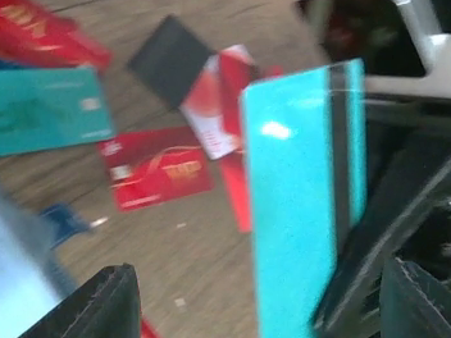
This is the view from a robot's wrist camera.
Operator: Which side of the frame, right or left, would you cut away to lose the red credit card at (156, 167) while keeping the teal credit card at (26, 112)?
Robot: Right
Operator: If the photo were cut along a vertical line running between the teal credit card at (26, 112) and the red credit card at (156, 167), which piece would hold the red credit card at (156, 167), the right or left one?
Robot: Right
